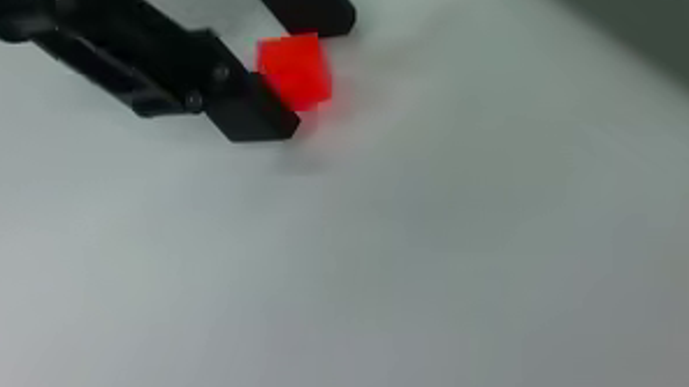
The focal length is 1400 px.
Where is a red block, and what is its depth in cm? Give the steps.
Position in the image: (295, 70)
Edges: (283, 37), (308, 112)
Span in the image = √((308 − 283)² + (112 − 37)²) = 79 px
True span ≈ 2.0 cm
Depth = focal length × true span ÷ span in the image = 1400 × 2.0 ÷ 79 = 35.4 cm
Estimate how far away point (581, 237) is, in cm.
30.3
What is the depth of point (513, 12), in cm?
35.3
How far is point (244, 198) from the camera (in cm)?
33.4
